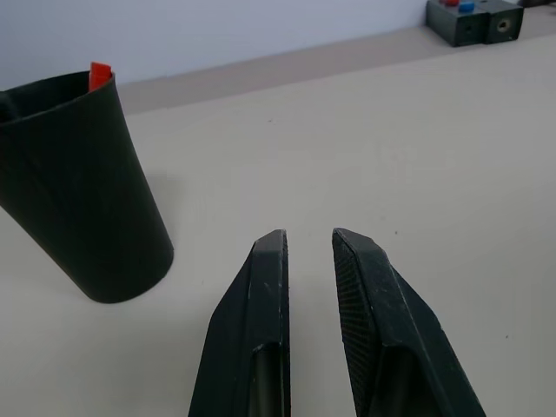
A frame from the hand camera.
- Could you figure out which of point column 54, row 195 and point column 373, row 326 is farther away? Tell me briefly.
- point column 54, row 195
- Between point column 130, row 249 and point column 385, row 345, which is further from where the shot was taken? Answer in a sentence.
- Point column 130, row 249 is more distant.
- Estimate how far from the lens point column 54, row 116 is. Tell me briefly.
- Approximately 13.7 cm.
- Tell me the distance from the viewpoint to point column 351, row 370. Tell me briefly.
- Estimated at 7.8 cm.
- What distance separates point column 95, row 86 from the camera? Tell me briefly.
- Approximately 17.5 cm.
